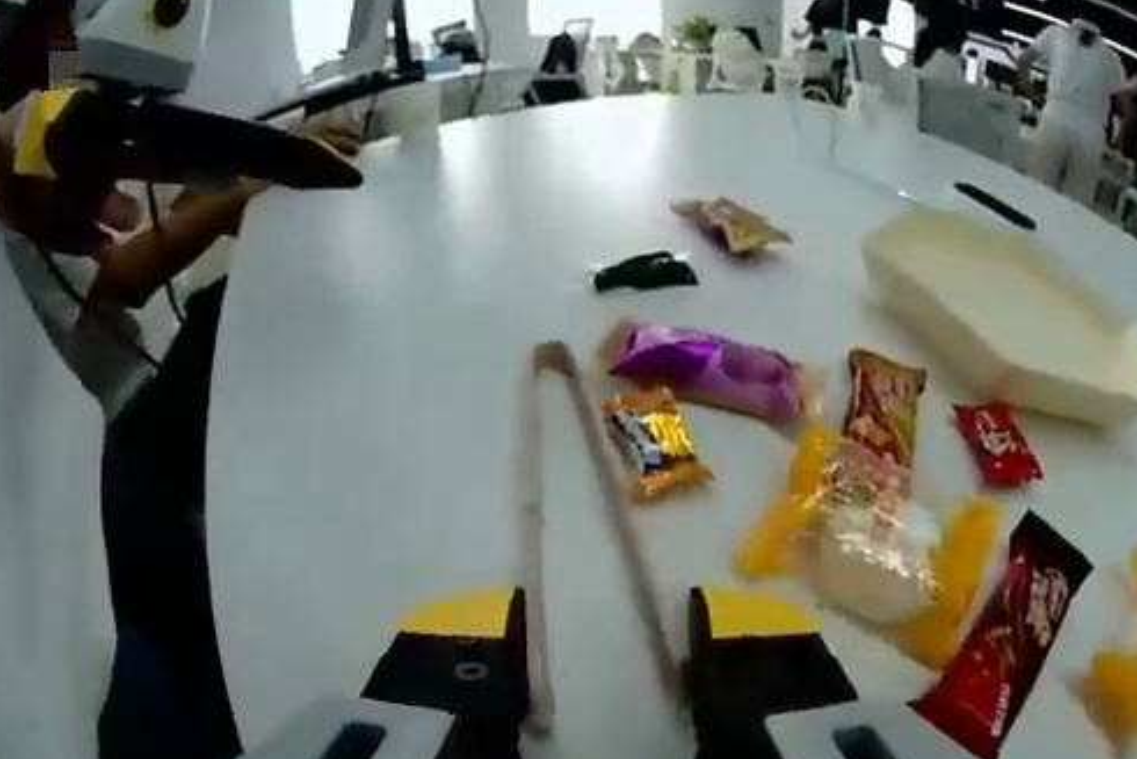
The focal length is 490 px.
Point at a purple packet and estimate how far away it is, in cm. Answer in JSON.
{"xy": [706, 367], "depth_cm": 17.3}
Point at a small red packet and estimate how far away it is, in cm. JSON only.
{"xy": [989, 430], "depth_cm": 14.9}
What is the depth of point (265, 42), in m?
2.526
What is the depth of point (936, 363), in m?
0.196
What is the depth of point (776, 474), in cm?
15.1
